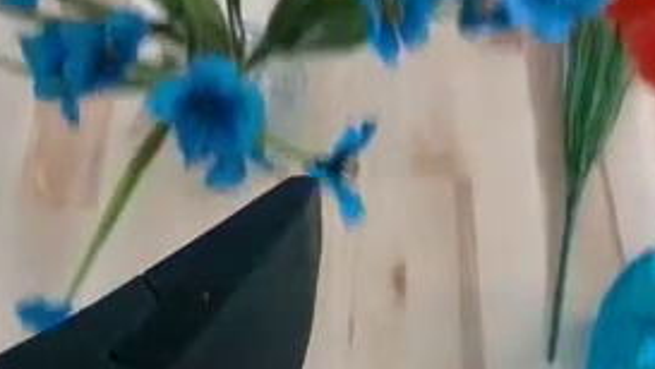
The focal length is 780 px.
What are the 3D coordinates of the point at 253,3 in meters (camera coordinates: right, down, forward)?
(-0.049, -0.122, 0.525)

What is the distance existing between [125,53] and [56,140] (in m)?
0.23

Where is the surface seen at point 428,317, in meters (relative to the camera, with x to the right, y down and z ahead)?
(0.059, 0.075, 0.458)

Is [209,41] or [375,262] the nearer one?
[209,41]

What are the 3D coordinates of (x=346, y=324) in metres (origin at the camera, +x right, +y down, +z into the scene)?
(0.013, 0.077, 0.454)

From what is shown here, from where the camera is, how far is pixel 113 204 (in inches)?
17.42

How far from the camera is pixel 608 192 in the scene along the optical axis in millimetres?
495

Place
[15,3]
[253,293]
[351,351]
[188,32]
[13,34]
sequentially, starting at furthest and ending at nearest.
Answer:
[13,34], [351,351], [188,32], [15,3], [253,293]

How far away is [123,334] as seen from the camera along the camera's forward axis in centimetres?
6.9

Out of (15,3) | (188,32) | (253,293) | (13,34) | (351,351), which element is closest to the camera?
(253,293)

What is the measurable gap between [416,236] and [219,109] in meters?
0.25

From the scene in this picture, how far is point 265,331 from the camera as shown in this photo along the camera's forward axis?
8.4 centimetres

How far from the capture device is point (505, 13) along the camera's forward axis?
0.23 m

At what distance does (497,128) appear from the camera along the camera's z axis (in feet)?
1.67

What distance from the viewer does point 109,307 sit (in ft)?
0.24

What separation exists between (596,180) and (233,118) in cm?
32.2

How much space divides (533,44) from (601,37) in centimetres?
4.8

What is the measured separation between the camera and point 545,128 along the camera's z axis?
0.51 metres

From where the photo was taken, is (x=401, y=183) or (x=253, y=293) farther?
(x=401, y=183)

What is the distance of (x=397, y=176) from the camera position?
1.604ft

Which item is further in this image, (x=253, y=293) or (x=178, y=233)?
(x=178, y=233)

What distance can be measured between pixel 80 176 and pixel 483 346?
9.85 inches

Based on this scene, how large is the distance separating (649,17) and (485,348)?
0.26 meters
